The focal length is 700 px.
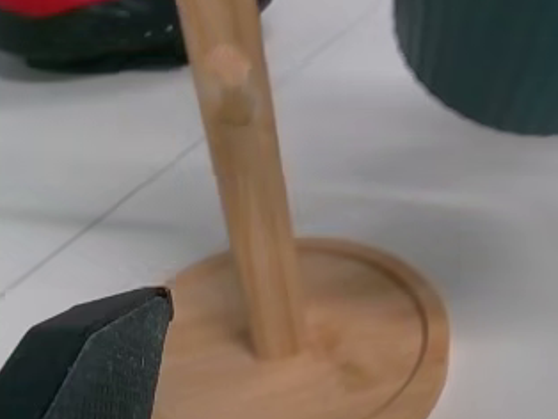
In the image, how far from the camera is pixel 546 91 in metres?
0.19

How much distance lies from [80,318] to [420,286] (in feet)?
0.69

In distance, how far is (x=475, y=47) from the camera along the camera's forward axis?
0.19m

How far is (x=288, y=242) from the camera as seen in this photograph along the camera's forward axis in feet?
0.76

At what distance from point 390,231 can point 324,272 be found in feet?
0.18

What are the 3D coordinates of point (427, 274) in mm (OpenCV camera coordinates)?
(66, 29, 306)

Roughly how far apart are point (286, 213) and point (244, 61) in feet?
0.18

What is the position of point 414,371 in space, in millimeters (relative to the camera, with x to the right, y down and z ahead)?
(49, 59, 246)

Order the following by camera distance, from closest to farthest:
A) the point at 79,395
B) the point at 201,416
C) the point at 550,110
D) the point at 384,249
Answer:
the point at 79,395 → the point at 550,110 → the point at 201,416 → the point at 384,249

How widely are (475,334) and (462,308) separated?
1.7cm

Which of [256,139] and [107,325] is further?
[256,139]

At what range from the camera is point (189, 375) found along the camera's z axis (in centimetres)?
25.6

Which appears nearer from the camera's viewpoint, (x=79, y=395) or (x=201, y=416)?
(x=79, y=395)

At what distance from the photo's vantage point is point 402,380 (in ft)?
0.80

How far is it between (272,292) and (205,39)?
0.275 ft

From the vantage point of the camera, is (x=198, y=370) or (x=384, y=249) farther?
(x=384, y=249)

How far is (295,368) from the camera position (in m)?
0.25

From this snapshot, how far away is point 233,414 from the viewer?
9.37 inches

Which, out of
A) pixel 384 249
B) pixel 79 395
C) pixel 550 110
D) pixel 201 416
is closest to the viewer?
pixel 79 395

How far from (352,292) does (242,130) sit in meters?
0.10

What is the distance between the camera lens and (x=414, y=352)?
25.3 centimetres

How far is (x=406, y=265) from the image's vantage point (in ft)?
0.95

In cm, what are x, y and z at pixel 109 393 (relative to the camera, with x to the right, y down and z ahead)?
(-1.9, 2.1, 7.8)
